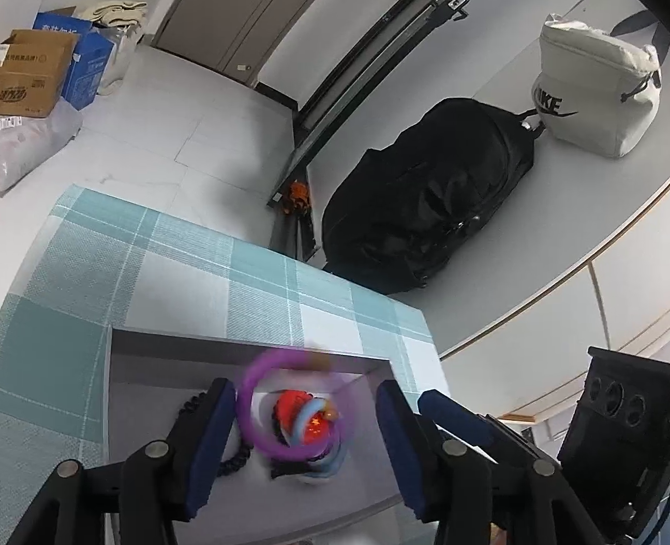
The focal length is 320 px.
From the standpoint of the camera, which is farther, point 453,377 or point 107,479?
point 453,377

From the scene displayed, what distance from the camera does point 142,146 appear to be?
91.7 cm

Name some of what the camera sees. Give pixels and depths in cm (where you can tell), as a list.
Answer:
- purple ring (253, 412)
- grey open box (149, 371): 14.1 cm
- black backpack (423, 200): 49.4 cm

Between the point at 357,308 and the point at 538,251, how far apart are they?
1.107ft

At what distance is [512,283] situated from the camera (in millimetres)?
471

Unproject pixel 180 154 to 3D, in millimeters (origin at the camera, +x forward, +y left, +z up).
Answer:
(1028, 556, 456)

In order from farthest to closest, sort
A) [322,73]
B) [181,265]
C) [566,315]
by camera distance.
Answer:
[322,73] > [566,315] > [181,265]

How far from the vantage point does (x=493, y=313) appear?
48.5cm

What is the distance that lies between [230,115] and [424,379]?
1.641 m

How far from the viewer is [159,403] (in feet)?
0.495

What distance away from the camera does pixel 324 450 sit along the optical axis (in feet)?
0.633

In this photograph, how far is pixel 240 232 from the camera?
97.1 centimetres

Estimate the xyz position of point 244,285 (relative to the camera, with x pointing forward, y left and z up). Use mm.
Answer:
(261, 75, -10)

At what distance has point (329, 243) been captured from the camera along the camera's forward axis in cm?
64.0

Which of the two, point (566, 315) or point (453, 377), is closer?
point (566, 315)

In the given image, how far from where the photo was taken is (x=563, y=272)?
1.322 ft

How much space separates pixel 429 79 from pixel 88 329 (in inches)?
43.76

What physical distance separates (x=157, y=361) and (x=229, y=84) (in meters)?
2.258
